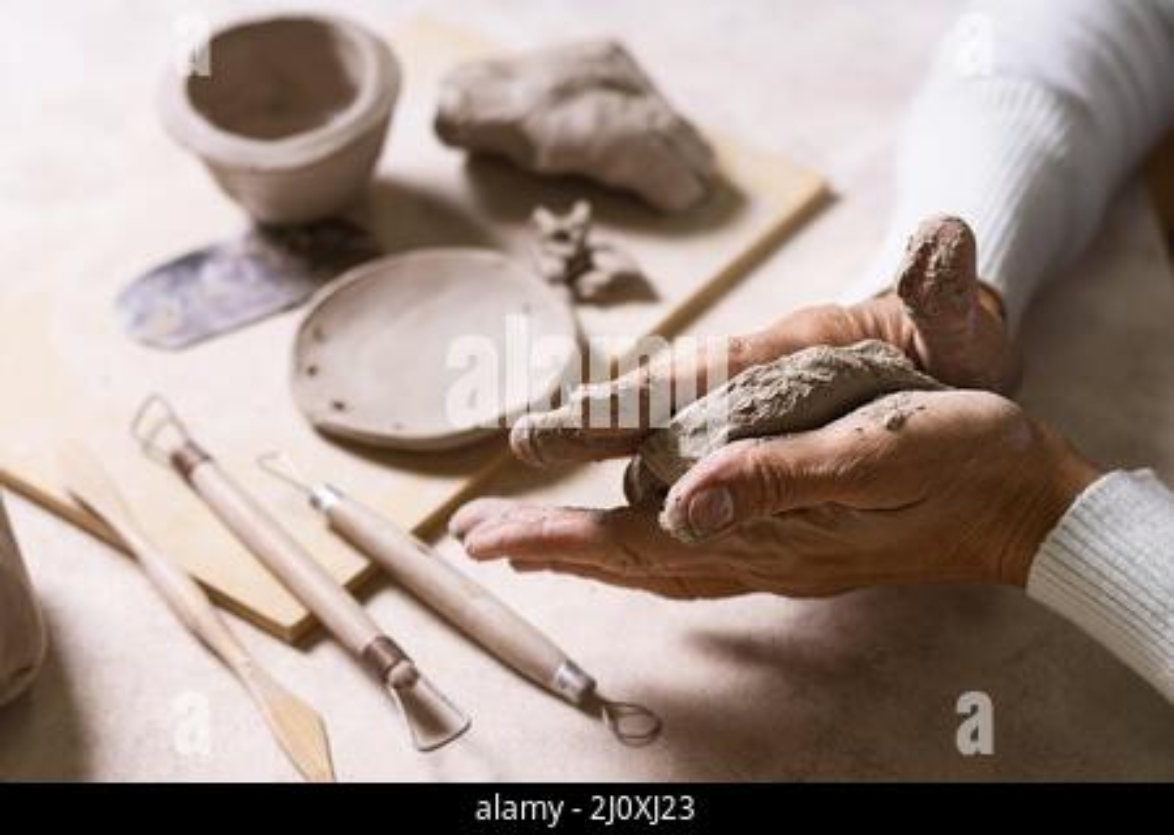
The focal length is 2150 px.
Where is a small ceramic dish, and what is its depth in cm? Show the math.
Position in the image: (431, 348)
Edges: (293, 374), (575, 324)
Apparent size = sqrt((575 - 293)^2 + (374 - 324)^2) = 286 px
True size ≈ 11.0 cm
Distance from the camera = focal length * true size / apparent size = 2150 * 11.0 / 286 = 82.7 cm
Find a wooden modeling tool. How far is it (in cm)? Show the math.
Position in the image: (463, 604)
Edges: (264, 457), (650, 739)
Apparent size = sqrt((650 - 264)^2 + (739 - 457)^2) = 478 px
True size ≈ 16.4 cm
Distance from the camera = focal length * true size / apparent size = 2150 * 16.4 / 478 = 73.8 cm
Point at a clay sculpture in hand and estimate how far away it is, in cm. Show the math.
Position in the image: (778, 405)
Edges: (630, 470), (906, 358)
Apparent size = sqrt((906 - 630)^2 + (470 - 358)^2) = 298 px
True size ≈ 9.3 cm
Distance from the camera = focal length * true size / apparent size = 2150 * 9.3 / 298 = 67.1 cm
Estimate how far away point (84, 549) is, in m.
0.78
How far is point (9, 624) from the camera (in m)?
0.71
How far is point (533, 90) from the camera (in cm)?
89.7
